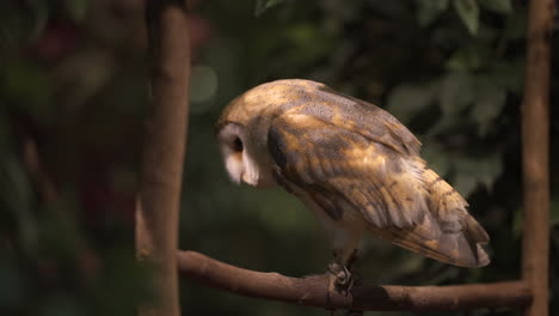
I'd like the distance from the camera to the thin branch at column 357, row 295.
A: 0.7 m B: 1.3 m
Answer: B
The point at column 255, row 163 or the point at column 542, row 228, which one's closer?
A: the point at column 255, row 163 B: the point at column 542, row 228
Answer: A
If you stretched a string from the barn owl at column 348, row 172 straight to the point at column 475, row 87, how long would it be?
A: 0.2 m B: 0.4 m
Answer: B
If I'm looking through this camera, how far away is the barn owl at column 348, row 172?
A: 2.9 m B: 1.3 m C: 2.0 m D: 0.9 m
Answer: B
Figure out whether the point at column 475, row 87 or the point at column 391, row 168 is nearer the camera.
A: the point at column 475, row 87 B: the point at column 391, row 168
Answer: B
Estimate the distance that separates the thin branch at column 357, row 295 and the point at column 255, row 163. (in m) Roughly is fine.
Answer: 0.2 m
